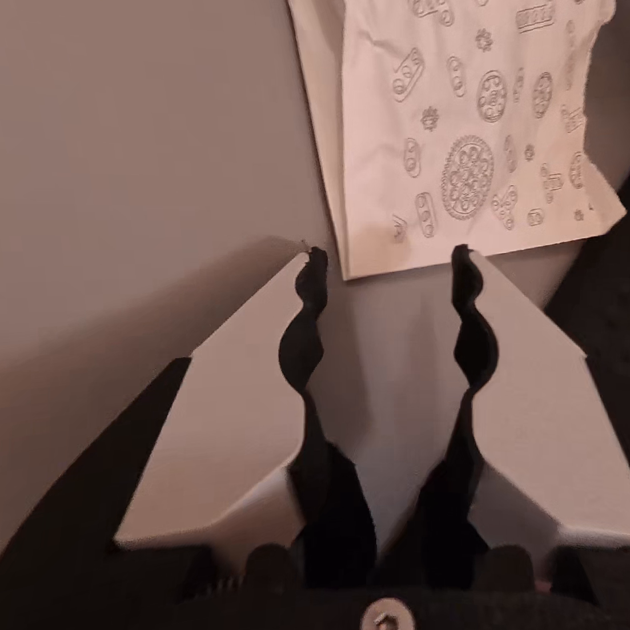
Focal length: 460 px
Q: So how far away from us is pixel <610, 618> in this picture?
A: Roughly 46 mm.
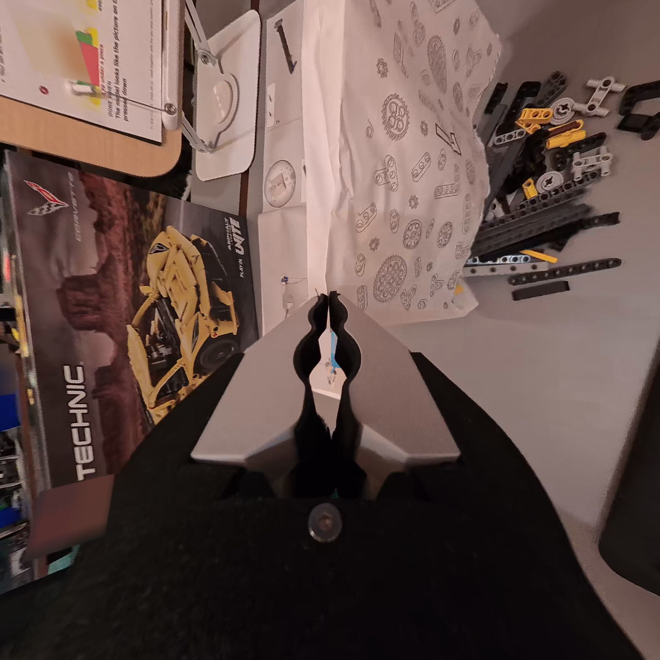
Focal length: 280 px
Q: So how far away from us is pixel <368, 506> in this picture?
A: Roughly 52 mm.
